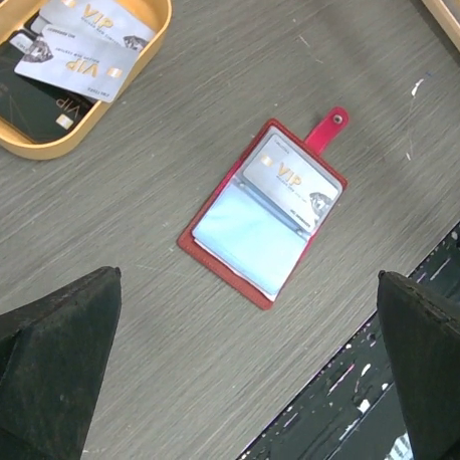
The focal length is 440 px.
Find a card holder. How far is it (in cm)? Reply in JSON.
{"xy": [263, 215], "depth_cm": 40.0}
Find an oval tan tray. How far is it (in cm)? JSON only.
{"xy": [30, 149], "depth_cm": 31.6}
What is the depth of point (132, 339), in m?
0.354
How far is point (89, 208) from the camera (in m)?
0.360
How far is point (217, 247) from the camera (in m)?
0.382
